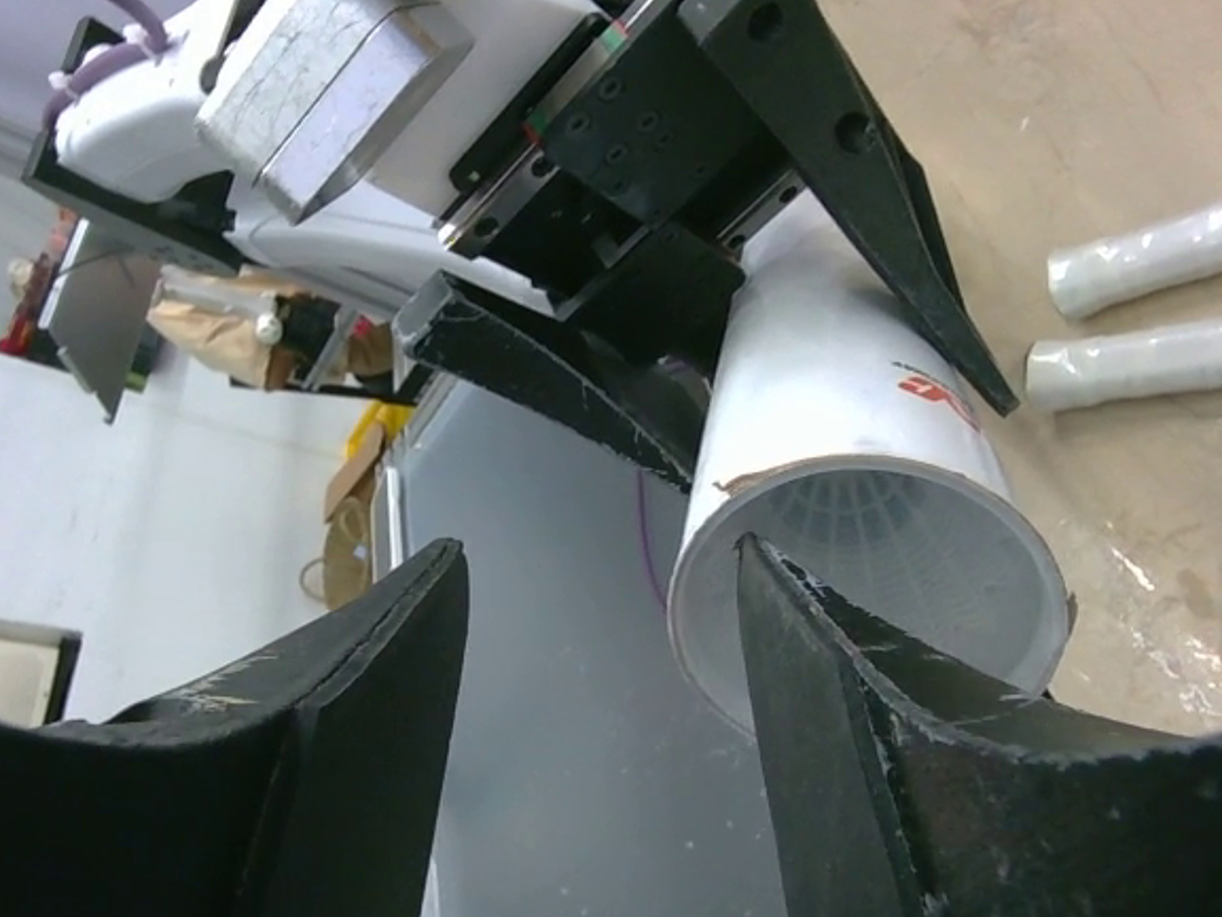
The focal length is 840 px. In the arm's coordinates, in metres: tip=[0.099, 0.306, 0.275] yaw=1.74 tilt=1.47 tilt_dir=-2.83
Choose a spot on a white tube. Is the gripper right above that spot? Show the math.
White tube: pixel (1106, 272)
Where the gripper would land: (1209, 731)
Offset right in the picture ~ 0.030 m, after correcting for the viewing angle (in raw pixels, the point is left of the landing spot)
Offset up in the picture ~ 0.170 m
Picture right, in the arm's axes = (cos(yaw), sin(yaw)) = (cos(1.74), sin(1.74)) = (-0.168, 0.986)
Picture up, in the arm's axes = (-sin(yaw), cos(yaw)) = (-0.986, -0.168)
Move = offset right * picture right + offset up * picture up = 0.030 * (-0.168, 0.986) + 0.170 * (-0.986, -0.168) = (-0.173, 0.001) m
Target = tip + move = (0.099, 0.306) + (-0.173, 0.001) = (-0.074, 0.307) m
Length of the move = sqrt((-0.173)**2 + 0.001**2) = 0.173 m
Lined up (within 0.02 m)? 0.173 >= 0.02, so no
